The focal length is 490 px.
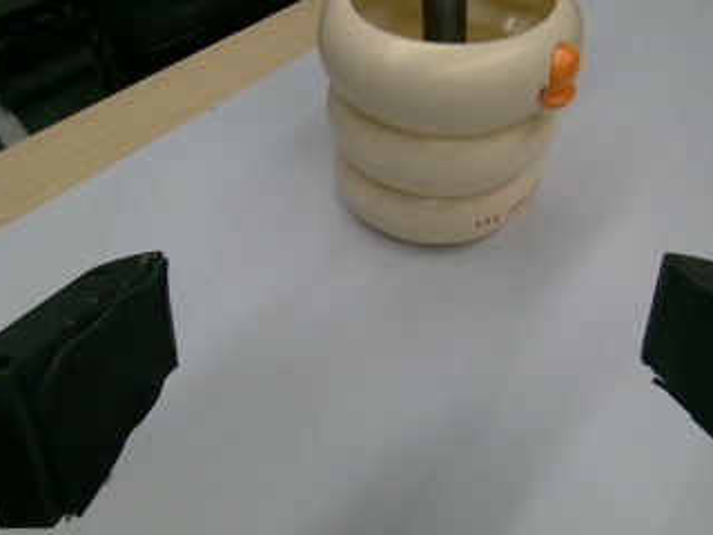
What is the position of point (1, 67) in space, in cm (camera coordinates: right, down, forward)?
(-114.8, -64.6, 159.7)

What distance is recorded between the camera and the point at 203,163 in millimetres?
279

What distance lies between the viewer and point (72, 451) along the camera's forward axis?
6.6 centimetres

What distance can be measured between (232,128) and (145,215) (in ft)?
0.257

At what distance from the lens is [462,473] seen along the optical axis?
0.172 metres

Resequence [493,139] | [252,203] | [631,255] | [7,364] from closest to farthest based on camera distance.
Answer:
[7,364] < [493,139] < [631,255] < [252,203]

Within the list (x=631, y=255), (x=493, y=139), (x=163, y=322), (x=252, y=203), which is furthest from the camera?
(x=252, y=203)

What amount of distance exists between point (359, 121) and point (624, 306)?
0.460 feet

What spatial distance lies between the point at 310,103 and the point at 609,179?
0.183 meters

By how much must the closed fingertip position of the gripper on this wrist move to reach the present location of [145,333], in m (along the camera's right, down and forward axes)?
(-0.050, 0.009, -0.027)

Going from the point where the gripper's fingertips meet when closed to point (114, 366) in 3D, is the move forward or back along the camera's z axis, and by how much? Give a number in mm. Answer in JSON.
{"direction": "back", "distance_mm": 36}

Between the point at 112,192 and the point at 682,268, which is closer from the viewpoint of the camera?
the point at 682,268

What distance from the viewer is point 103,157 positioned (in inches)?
12.55

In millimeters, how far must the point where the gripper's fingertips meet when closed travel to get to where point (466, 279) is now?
117

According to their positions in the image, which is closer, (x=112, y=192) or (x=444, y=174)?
(x=444, y=174)

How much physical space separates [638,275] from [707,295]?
16.0 centimetres

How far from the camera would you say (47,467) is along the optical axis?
0.063 m

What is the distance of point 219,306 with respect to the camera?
220 millimetres

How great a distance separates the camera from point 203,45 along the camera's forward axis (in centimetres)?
88.9

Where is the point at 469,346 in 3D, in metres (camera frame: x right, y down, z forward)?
(0.047, 0.033, 0.201)

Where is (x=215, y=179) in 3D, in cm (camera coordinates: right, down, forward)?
(-7.8, -4.9, 27.1)

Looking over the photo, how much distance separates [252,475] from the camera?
176 mm

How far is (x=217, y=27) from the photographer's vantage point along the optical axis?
0.887 metres

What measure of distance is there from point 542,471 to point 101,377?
154 millimetres

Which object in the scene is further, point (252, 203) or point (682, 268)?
point (252, 203)

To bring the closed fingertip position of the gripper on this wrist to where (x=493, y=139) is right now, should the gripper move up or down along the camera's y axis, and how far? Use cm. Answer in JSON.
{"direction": "up", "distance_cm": 5.0}

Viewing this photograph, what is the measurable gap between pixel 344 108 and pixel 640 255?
0.507ft
